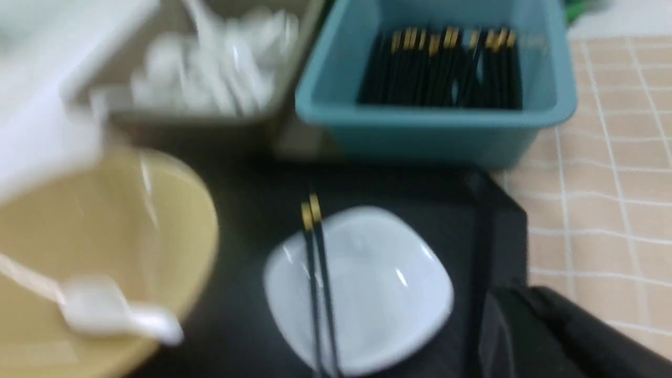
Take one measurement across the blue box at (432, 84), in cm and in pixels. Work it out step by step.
Physical size ≈ 22.9 cm
Opposite edges: (300, 84), (575, 84)
Size in the image = 575 - 300 = 275 px
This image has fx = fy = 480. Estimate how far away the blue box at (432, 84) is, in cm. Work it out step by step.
Depth = focal length × physical size / size in the image = 480 × 22.9 / 275 = 40.0 cm
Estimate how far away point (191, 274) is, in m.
0.336
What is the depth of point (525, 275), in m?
0.340
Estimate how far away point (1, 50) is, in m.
0.733
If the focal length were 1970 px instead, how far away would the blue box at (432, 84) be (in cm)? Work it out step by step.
Depth = focal length × physical size / size in the image = 1970 × 22.9 / 275 = 164.0 cm
